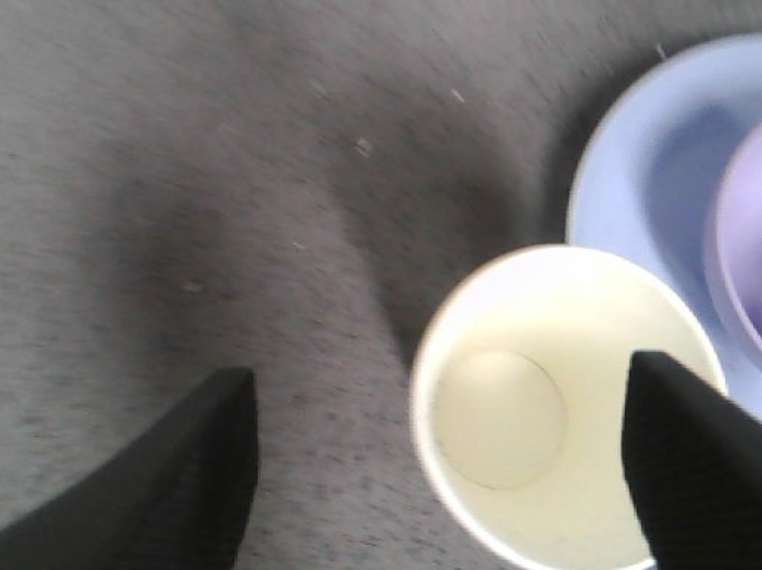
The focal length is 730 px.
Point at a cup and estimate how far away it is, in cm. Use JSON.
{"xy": [568, 410], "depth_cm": 31.5}
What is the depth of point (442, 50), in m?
0.367
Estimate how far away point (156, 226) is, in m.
0.331
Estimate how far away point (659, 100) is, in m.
0.348
